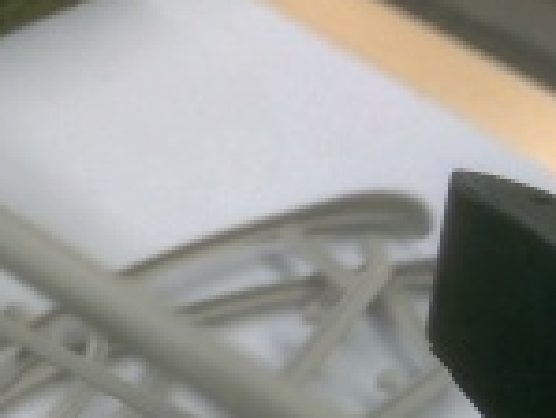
### Please tell me the depth of the surface at (345, 210) as seen from the camera. Reply in plain English.
The distance between the lens and the surface at (345, 210) is 41 cm.

### delta depth the surface at (278, 169) vs the surface at (199, 319)? Reply in plain English.
Along the viewing axis, the surface at (278, 169) lies beyond the surface at (199, 319) by 8 cm.

### The surface at (240, 57) to the surface at (169, 136), how far? Reply in plain English.
Between the surface at (240, 57) and the surface at (169, 136), the distance is 9 cm.

